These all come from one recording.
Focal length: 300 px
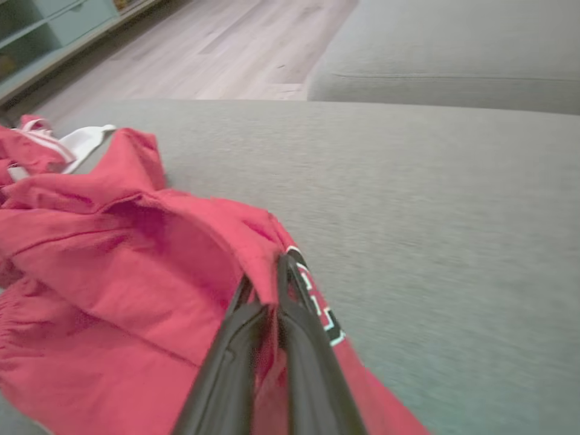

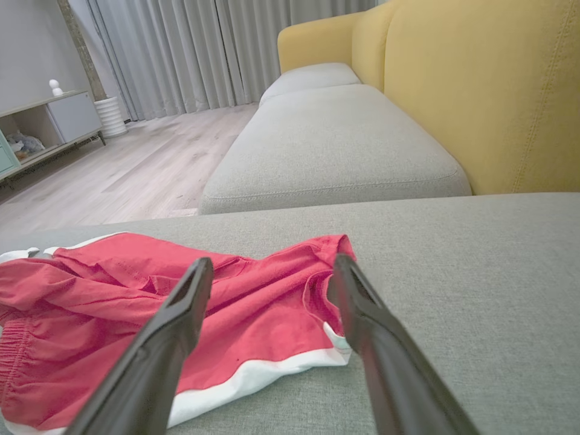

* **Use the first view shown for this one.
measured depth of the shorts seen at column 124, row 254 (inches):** 6.6
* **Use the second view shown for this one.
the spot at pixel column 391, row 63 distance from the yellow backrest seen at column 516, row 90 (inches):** 36.2
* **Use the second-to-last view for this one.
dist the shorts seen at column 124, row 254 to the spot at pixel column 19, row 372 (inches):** 3.1
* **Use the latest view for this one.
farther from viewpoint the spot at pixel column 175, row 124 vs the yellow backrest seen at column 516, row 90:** spot at pixel column 175, row 124
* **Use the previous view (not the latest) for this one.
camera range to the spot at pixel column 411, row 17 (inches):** 18.4
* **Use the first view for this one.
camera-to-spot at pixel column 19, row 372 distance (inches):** 5.2
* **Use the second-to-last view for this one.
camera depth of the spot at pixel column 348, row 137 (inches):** 10.7
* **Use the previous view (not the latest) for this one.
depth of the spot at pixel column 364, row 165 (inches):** 9.4
